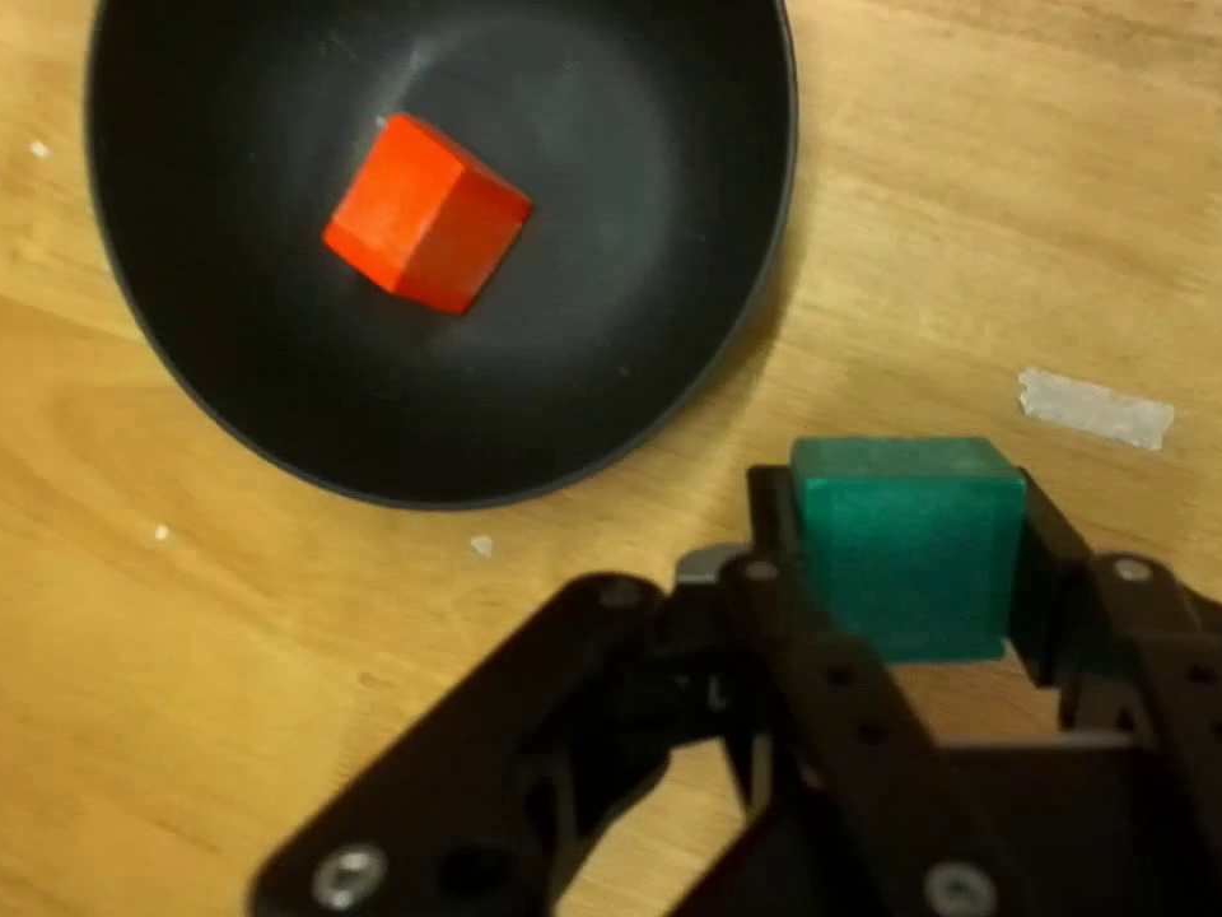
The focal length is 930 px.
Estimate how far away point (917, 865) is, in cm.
7.1
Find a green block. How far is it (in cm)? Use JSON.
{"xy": [908, 562], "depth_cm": 15.0}
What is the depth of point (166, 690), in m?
0.312
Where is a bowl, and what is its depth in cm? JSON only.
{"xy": [598, 320], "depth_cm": 26.8}
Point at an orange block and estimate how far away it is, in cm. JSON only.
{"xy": [420, 210], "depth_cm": 23.4}
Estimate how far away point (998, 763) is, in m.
0.094
